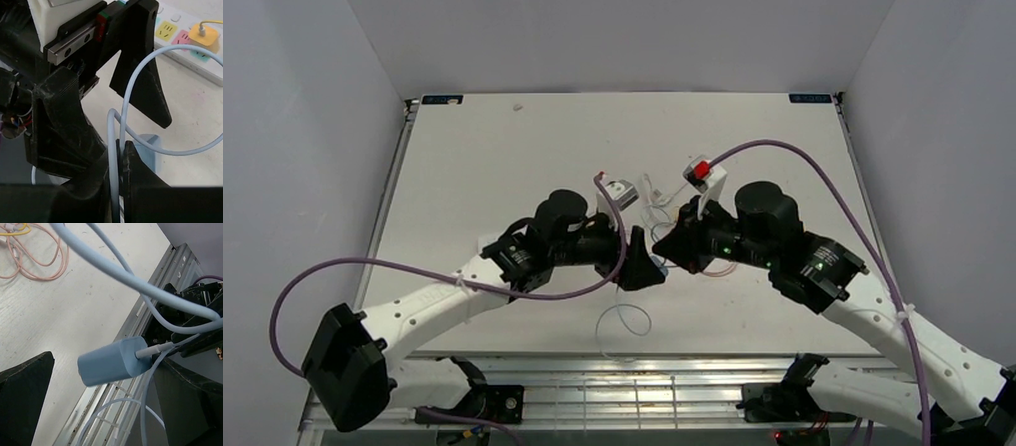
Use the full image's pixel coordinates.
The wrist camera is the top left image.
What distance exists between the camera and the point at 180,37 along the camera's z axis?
0.398m

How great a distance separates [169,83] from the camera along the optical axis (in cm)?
41.7

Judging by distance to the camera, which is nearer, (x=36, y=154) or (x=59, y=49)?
(x=59, y=49)

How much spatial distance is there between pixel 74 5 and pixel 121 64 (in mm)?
93

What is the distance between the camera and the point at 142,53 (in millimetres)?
197

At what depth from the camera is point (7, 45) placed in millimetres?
170

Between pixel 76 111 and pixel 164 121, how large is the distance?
0.411ft

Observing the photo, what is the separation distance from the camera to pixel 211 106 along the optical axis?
1.218 feet

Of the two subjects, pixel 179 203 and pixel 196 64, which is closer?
pixel 179 203

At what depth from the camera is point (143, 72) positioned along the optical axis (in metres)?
0.209

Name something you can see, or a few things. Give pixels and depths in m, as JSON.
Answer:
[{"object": "power strip", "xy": [175, 35], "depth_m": 0.403}]

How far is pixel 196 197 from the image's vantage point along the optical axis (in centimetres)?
3.1

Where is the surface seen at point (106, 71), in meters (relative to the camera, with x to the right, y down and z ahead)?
(-0.011, -0.085, 0.490)

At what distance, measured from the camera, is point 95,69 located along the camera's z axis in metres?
0.188

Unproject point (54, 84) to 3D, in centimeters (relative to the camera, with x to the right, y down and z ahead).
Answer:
(-2.7, -1.3, 11.2)

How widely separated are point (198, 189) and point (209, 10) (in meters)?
0.471

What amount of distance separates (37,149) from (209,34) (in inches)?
11.76

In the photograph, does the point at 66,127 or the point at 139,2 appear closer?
the point at 66,127
